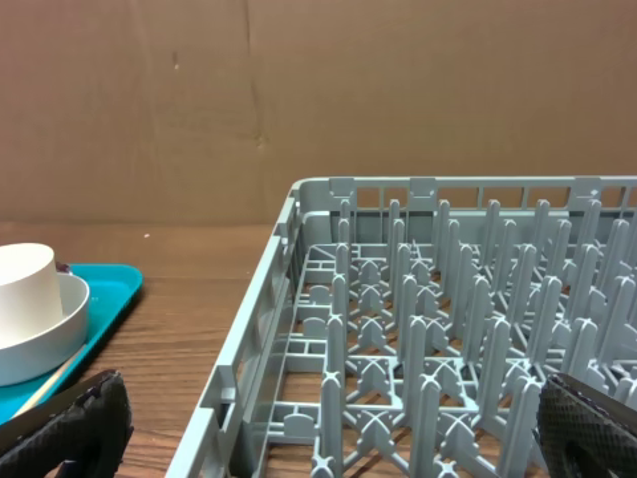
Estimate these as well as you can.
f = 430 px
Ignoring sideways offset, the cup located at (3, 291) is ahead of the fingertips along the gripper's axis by 20.7 cm.
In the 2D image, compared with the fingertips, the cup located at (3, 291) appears higher.
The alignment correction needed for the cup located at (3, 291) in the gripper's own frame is 25.4 cm to the left and 10.3 cm down.
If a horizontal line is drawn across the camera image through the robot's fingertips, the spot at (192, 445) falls below it.
